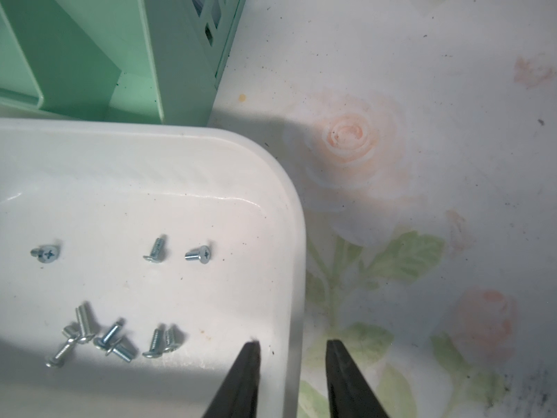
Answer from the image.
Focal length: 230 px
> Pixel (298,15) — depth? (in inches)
The depth is 8.1in.
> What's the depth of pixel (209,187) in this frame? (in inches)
Maybe 6.8in.
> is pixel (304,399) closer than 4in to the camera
no
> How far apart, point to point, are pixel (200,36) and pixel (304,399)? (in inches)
Approximately 9.0in.
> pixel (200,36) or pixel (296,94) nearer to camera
Looks like pixel (200,36).
